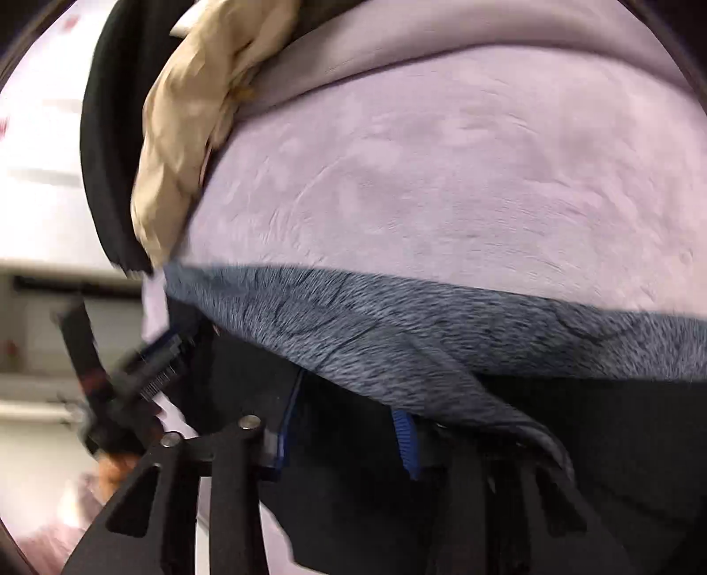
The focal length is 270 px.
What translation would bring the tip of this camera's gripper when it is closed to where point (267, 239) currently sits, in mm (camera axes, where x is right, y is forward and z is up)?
(-45, 13, 70)

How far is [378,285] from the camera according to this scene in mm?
96

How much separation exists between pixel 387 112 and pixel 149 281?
49.1cm

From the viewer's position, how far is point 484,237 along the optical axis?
0.234ft

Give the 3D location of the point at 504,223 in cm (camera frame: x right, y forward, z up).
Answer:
(4.6, 6.7, 2.3)

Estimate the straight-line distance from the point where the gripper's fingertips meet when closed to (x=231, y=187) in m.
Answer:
0.170

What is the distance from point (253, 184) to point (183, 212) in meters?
0.174

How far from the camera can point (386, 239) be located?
94 millimetres

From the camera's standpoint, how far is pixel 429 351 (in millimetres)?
83

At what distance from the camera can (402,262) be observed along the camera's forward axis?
0.090m

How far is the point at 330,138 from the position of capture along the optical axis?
124 millimetres

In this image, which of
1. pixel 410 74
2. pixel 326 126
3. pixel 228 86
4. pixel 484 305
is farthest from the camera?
pixel 228 86

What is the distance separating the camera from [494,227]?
6.9 cm

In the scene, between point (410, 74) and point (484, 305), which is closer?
point (484, 305)

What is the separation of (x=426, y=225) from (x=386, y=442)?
0.280 feet

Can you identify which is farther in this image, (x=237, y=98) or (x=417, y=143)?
(x=237, y=98)

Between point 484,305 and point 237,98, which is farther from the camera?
point 237,98

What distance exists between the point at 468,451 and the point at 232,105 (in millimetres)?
314

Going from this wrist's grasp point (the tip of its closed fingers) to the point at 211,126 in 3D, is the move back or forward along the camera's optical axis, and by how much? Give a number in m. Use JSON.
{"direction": "forward", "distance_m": 0.075}

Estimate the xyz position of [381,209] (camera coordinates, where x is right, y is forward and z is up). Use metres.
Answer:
(0.013, 0.097, 0.034)

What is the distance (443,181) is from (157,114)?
0.263 meters

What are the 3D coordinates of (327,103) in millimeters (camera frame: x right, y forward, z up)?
(-12, 134, 120)

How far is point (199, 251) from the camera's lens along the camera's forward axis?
0.218 meters

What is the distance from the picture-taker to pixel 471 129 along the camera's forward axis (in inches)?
2.95

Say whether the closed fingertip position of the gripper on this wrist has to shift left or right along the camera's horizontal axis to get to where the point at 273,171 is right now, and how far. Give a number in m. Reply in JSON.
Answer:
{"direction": "left", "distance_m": 0.047}

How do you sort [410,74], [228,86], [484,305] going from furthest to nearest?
1. [228,86]
2. [410,74]
3. [484,305]

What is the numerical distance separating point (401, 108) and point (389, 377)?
111 millimetres
